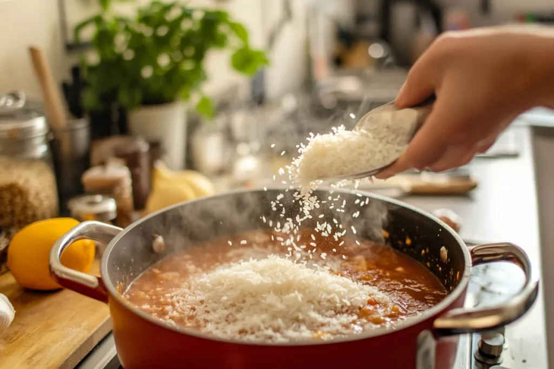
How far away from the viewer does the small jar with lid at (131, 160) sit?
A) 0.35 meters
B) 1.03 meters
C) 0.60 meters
B
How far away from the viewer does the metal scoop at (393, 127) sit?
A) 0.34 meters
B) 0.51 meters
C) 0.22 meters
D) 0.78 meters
D
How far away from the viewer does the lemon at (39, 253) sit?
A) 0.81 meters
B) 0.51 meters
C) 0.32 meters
A
